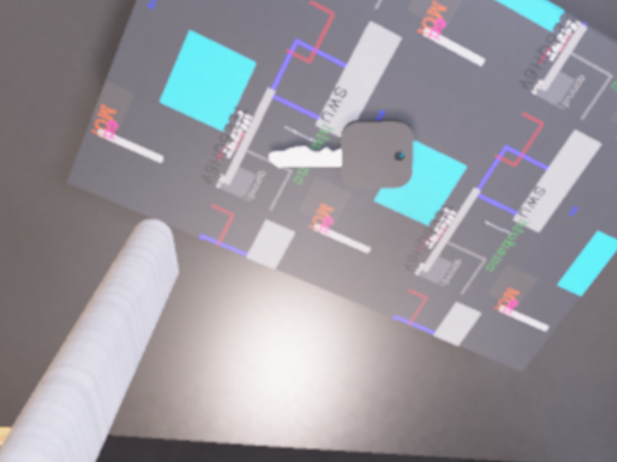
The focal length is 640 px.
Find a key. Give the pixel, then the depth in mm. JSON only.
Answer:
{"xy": [362, 154], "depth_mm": 236}

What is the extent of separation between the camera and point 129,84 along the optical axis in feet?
0.760

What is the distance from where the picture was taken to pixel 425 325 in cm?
27.6

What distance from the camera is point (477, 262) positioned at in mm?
260

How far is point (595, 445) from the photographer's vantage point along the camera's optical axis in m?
0.353

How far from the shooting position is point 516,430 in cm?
35.0

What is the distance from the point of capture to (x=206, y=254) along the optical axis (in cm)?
30.6

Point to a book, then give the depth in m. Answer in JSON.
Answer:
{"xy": [377, 33], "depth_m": 0.217}

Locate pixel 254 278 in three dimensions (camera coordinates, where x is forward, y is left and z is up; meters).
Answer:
(0.311, 0.025, -0.022)

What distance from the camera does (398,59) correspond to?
0.221m

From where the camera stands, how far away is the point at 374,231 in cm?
25.5

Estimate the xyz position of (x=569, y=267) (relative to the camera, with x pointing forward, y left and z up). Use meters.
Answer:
(0.258, -0.109, -0.016)
